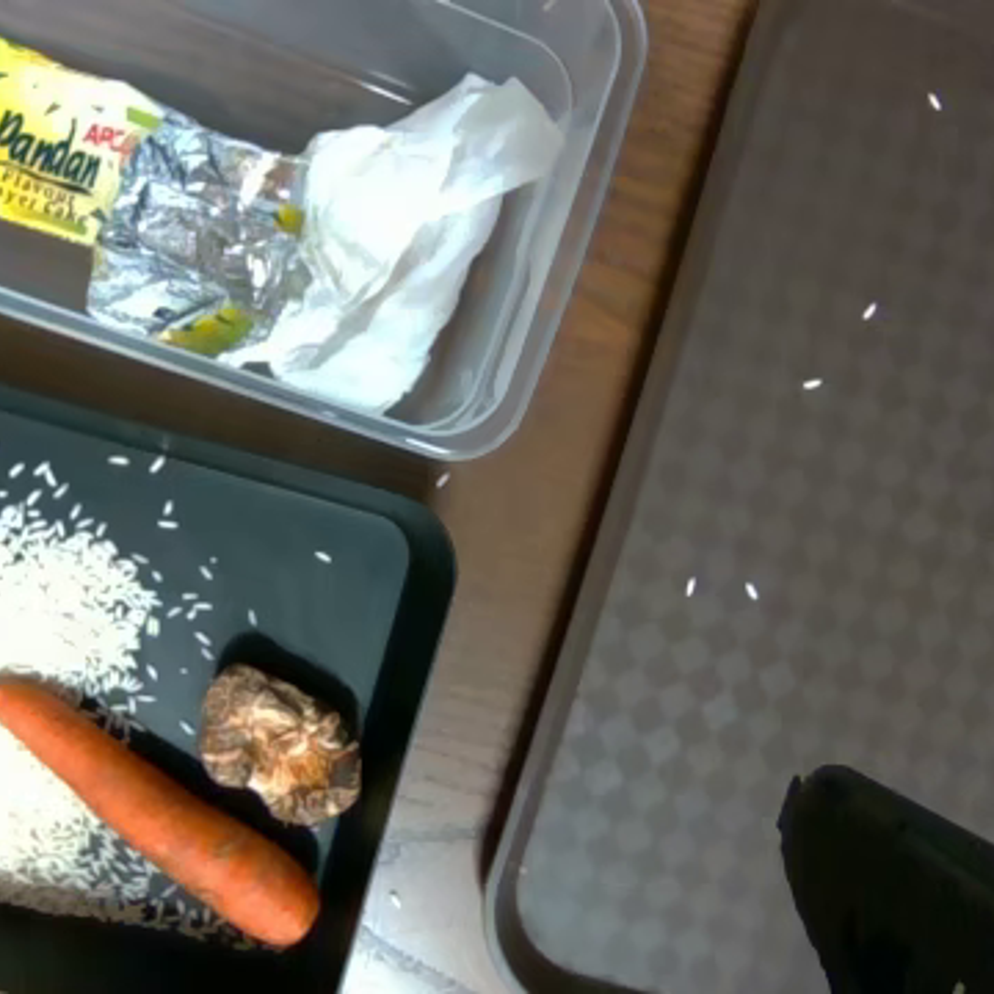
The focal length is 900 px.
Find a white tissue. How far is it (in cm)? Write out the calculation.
Pixel: (407, 180)
Edge pixels: (288, 380), (480, 77)
Apparent size = sqrt((480 - 288)**2 + (380 - 77)**2) = 359 px
Real size ~ 11.4 cm
Depth = focal length * real size / apparent size = 900 * 11.4 / 359 = 28.6 cm
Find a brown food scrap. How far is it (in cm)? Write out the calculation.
Pixel: (280, 749)
Edge pixels: (204, 702), (357, 796)
Apparent size = sqrt((357 - 204)**2 + (796 - 702)**2) = 180 px
Real size ~ 6.2 cm
Depth = focal length * real size / apparent size = 900 * 6.2 / 180 = 31.0 cm
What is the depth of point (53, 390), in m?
0.32
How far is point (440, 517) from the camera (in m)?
0.33
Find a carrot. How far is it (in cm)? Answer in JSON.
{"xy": [211, 854], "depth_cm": 30.1}
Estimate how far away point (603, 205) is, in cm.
32.6
